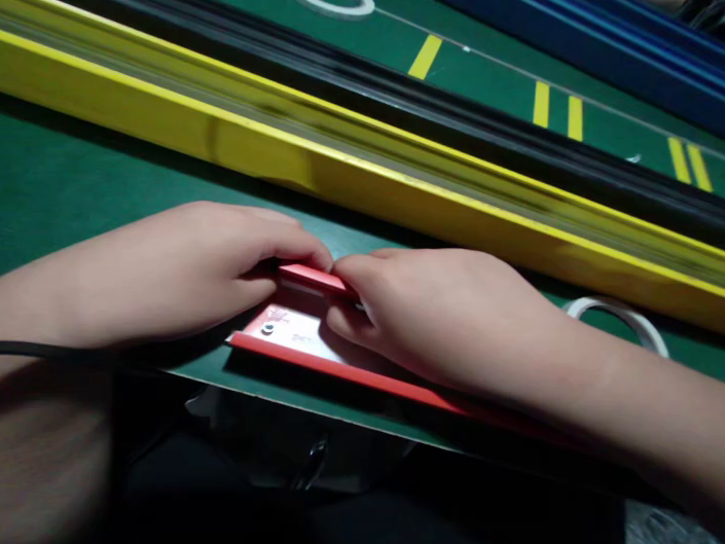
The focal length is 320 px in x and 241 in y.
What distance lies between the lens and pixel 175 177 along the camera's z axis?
217mm

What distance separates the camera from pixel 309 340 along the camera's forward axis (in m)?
0.195

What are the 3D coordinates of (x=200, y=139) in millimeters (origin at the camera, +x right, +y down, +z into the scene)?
(-109, -118, 208)

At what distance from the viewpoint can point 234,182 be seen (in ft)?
0.753

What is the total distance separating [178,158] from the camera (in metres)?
0.225

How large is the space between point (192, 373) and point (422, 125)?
0.289 metres

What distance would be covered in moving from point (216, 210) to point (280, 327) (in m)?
0.099

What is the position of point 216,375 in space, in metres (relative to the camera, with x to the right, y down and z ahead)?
(-0.082, 0.077, 0.172)

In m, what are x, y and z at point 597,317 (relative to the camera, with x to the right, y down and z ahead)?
(0.220, 0.058, 0.314)

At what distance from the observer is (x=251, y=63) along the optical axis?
0.244m

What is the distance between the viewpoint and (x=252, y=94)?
224mm

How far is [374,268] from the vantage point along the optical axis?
156 millimetres

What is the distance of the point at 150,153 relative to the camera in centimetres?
22.1

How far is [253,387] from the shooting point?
0.573 feet
